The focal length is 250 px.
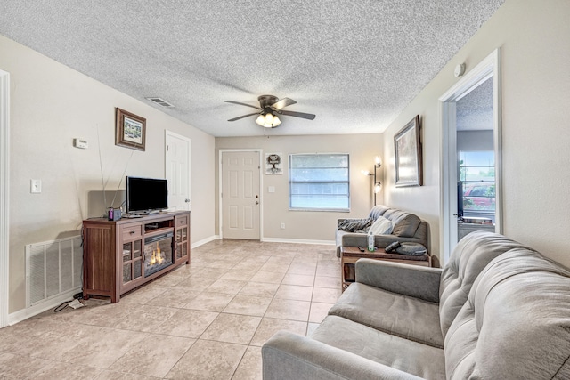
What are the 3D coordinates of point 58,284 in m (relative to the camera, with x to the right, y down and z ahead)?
(-2.25, 0.94, 2.53)

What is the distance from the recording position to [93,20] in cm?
190

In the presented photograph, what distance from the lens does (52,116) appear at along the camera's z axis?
8.24 ft

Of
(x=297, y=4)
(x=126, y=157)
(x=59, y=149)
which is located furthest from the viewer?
(x=126, y=157)

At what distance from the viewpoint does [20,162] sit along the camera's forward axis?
2250 millimetres

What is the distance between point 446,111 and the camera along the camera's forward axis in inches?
99.3

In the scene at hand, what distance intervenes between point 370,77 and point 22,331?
3.97m

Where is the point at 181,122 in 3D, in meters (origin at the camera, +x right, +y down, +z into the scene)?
(-1.87, -1.22, 4.59)

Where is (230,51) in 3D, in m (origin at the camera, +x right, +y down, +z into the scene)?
(-0.49, -1.24, 2.28)

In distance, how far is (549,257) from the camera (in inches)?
51.3

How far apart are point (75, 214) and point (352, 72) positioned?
331cm

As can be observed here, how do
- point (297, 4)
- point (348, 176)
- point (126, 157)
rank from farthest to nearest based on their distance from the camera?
1. point (348, 176)
2. point (126, 157)
3. point (297, 4)

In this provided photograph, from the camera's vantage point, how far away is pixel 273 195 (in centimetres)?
572

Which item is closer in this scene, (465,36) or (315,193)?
(465,36)

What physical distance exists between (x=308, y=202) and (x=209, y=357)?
4124mm

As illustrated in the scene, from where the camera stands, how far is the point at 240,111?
13.2 ft

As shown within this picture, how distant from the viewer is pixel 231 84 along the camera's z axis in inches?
117

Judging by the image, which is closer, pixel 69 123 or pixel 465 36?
pixel 465 36

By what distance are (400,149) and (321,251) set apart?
89.6 inches

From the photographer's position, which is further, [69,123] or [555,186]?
[69,123]

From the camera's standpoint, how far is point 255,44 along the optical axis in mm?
2168

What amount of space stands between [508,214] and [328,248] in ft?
11.9

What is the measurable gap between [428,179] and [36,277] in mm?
4054
